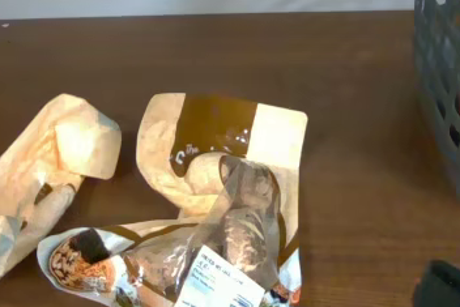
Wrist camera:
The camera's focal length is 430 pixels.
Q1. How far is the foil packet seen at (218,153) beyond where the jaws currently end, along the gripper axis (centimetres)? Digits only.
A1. 19.9

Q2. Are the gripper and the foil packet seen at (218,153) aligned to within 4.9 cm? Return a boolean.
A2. false

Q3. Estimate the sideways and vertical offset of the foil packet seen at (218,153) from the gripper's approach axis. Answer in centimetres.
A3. 0.9 right and 7.3 down

